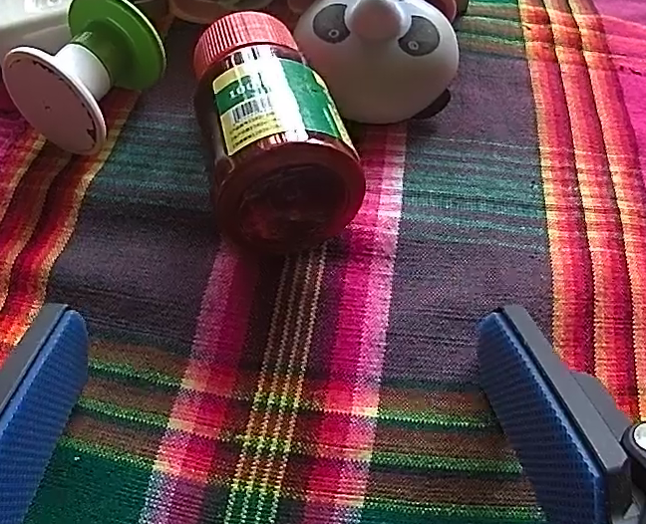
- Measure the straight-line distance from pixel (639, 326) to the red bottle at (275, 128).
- Looks like 9.4 cm.
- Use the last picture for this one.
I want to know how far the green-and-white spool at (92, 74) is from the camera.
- Roughly 14.0 cm from the viewpoint.
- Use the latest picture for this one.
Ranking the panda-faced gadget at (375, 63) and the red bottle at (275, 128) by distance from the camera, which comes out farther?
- That would be the panda-faced gadget.
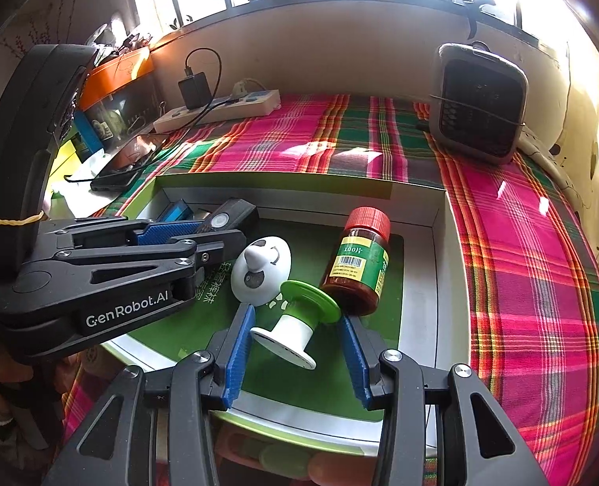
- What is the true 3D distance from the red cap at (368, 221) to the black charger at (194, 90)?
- The distance is about 41.4 cm.
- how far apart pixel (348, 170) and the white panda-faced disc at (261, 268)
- Roughly 14.0 cm.
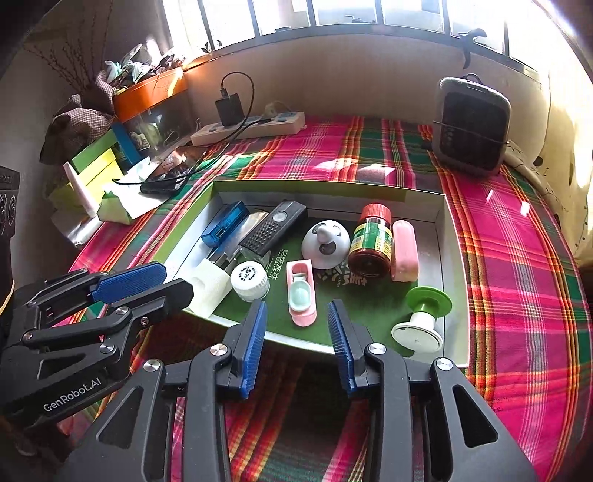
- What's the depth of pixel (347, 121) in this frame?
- Somewhere near 41.2 cm.
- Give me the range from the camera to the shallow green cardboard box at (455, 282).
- Its depth is about 13.2 cm.
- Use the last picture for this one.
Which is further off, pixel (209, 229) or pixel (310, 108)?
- It's pixel (310, 108).
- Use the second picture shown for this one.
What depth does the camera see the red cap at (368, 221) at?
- Maybe 13.2 cm.
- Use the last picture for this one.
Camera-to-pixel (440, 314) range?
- Estimated at 12.3 cm.
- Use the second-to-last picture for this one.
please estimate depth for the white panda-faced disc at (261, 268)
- It's 12.9 cm away.
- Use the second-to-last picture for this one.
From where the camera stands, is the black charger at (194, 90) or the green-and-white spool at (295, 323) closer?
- The green-and-white spool is in front.
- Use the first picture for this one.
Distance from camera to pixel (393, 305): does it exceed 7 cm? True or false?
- True
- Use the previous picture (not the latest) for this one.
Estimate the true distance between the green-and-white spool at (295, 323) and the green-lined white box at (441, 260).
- 9.8 cm or so.
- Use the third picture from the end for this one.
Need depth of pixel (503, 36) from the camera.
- It's 18.1 cm away.
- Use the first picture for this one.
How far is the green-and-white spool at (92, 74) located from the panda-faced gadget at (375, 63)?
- 7.3 cm
